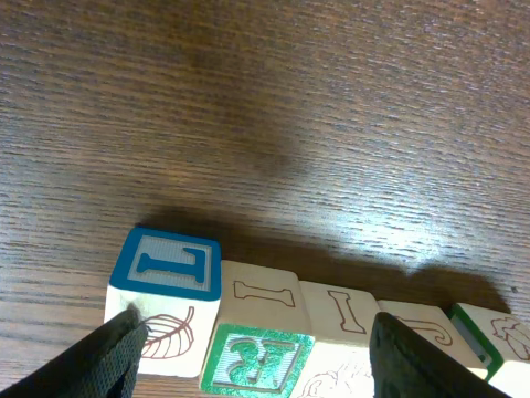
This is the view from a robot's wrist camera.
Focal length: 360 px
Prompt: How much should the claw move across and up or down to aim at the cream block at (528,372)? Round it.
Response: right: 10 centimeters, down: 3 centimeters

Prompt: What's the camera depth reading for the cream block at (528,372)? Round it.
Response: 12 centimeters

Prompt: What's the range from the camera to the faint drawing at (508,333)? Round it.
Response: 13 centimeters

